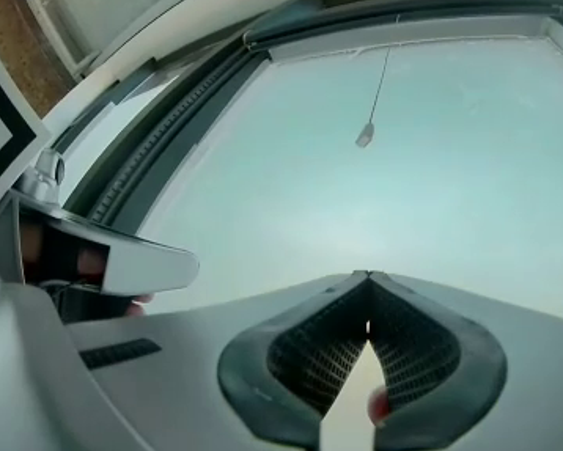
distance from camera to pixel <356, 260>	22.9 cm
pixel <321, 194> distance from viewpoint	29.0 cm
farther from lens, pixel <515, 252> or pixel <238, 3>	Pixel <238, 3>
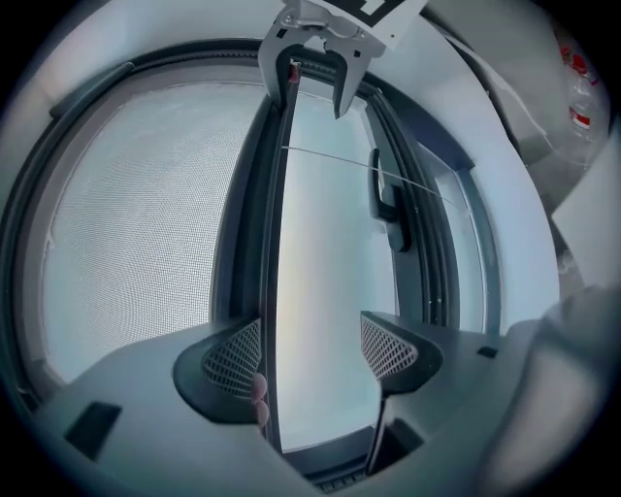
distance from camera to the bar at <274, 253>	10.7 cm
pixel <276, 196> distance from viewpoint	11.4 cm
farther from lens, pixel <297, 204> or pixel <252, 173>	Pixel <297, 204>
